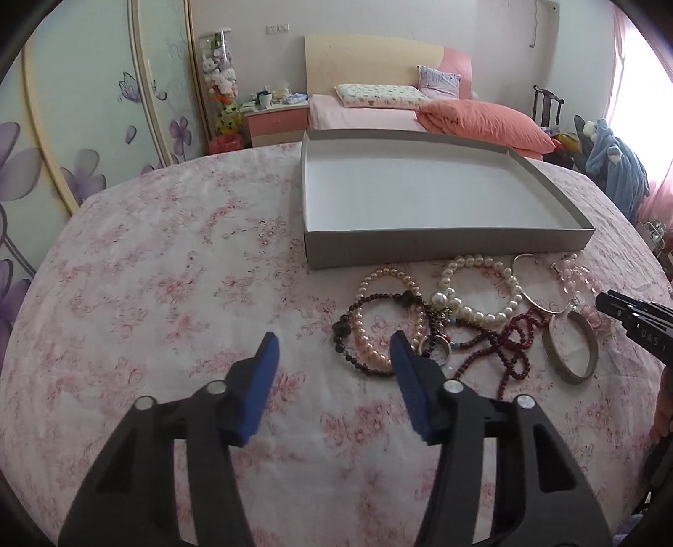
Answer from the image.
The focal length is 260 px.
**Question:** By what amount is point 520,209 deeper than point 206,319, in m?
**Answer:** Point 520,209 is farther by 0.086 meters.

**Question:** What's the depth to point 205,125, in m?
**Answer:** Looks like 1.693 meters.

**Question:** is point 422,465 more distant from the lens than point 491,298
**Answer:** No.

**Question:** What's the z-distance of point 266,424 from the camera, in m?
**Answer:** Around 0.116 meters.

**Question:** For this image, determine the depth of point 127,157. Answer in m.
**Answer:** Close to 0.808 meters.

